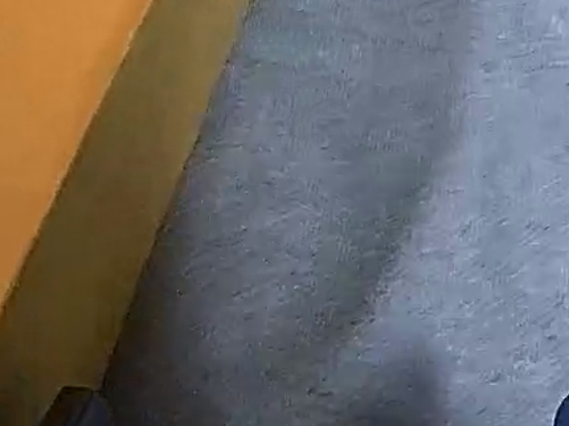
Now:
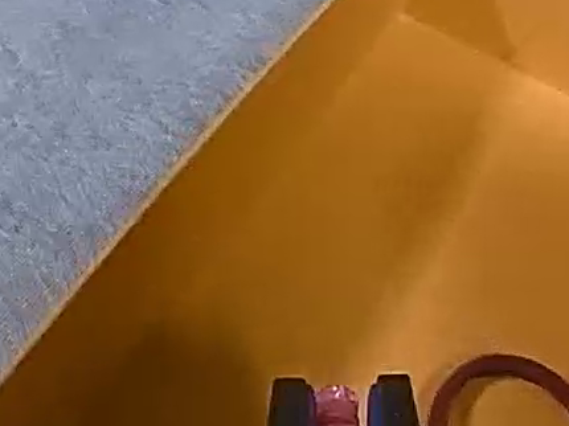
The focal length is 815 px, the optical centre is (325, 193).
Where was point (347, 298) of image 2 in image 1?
out of view
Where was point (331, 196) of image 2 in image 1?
out of view
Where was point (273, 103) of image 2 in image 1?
out of view
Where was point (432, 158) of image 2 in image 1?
out of view
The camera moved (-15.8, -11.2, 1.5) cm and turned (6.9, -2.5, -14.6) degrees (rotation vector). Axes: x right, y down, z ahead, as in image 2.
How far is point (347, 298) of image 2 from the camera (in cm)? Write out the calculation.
Match in image 1: out of view, so can't triangulate
Depth ≈ 22.2 cm
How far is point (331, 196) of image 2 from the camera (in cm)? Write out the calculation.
Match in image 1: out of view, so can't triangulate
Depth ≈ 24.4 cm
